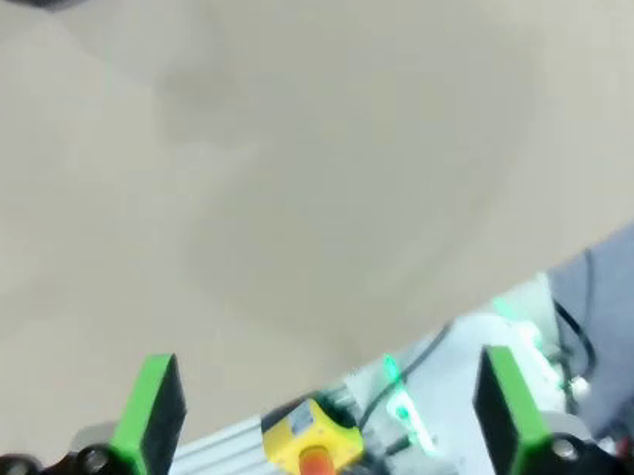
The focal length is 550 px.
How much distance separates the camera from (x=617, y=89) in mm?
325

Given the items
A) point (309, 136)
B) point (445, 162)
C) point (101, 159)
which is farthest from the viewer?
point (445, 162)

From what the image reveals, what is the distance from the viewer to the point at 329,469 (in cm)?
51.7

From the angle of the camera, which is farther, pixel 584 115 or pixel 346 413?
pixel 346 413

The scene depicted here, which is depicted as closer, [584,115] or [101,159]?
[101,159]

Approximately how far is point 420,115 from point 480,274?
5.02 inches

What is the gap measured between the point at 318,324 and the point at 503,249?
0.441ft

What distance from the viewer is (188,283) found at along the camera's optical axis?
12.78 inches

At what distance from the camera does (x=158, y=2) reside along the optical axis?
24.6 centimetres

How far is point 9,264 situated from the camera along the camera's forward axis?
29.3 cm

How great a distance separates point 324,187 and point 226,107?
72 mm

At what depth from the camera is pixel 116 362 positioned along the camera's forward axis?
342mm

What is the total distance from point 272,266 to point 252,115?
0.307ft

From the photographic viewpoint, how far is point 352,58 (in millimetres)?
281

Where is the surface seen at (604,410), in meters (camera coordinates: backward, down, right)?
(-2.064, 0.743, 1.204)

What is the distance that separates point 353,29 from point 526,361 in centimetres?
39.0

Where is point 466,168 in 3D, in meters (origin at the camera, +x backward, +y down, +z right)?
(-0.328, -0.041, 0.091)

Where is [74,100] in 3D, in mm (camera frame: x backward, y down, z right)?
(-259, -68, -124)

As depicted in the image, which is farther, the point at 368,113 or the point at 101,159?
the point at 368,113

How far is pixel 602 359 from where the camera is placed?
6.183ft

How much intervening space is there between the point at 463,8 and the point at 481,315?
35.3 cm

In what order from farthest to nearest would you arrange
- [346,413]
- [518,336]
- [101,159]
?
[346,413] > [518,336] > [101,159]

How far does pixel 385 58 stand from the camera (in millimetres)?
285
